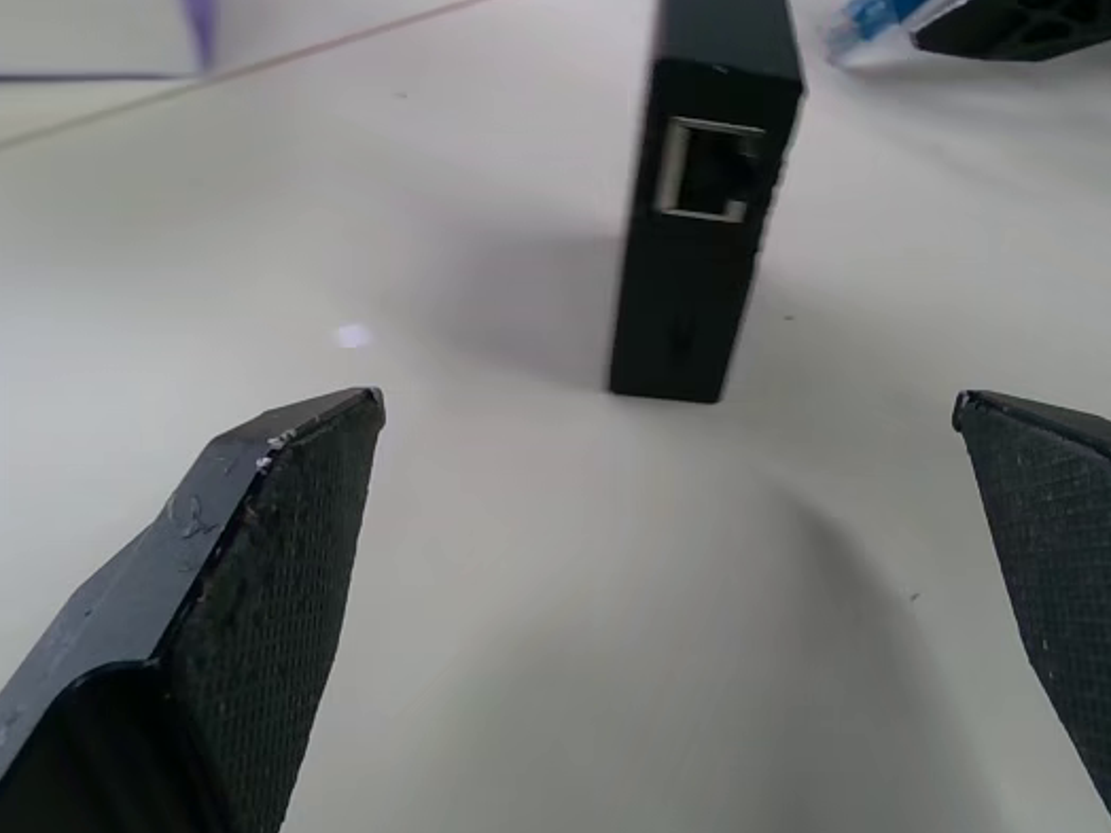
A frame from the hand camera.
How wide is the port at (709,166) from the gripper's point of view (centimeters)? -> 1.3
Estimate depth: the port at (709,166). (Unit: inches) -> 4.5
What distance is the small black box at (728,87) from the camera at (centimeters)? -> 10.7
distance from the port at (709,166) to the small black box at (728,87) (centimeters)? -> 1.2
